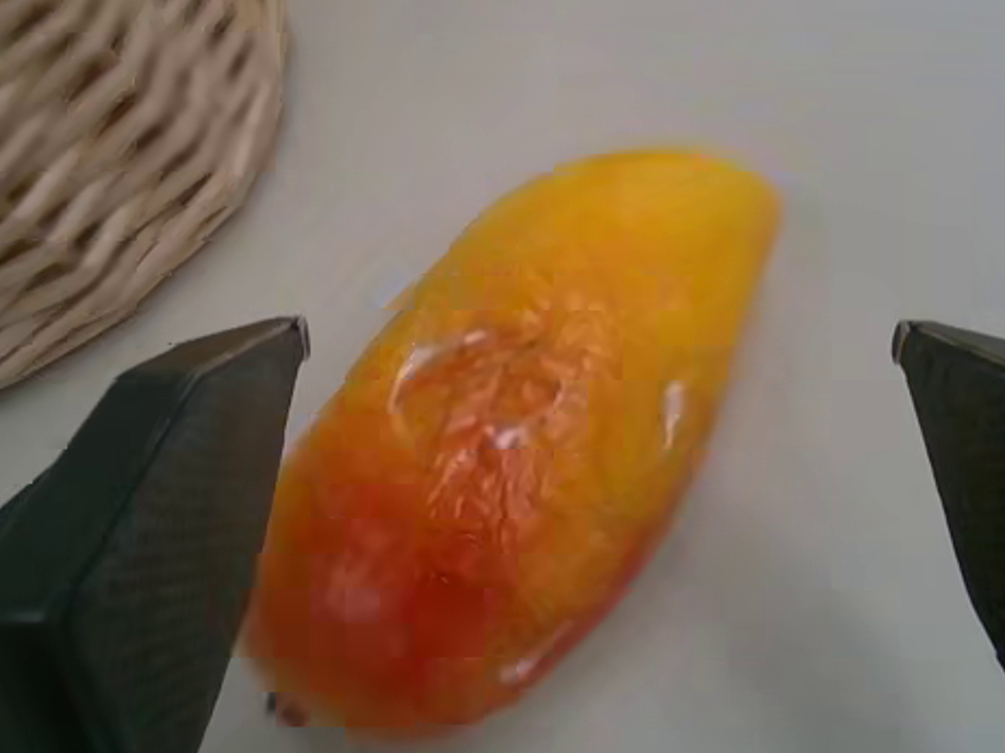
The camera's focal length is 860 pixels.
Q1. Can you tell whether the mango is broader than 30 mm? Answer yes or no.
A1. Yes.

Q2. Compute the real length of the mango. Give it in millimeters.
A2. 108

Q3. Estimate depth: the basket. Give it in millimeters.
A3. 152

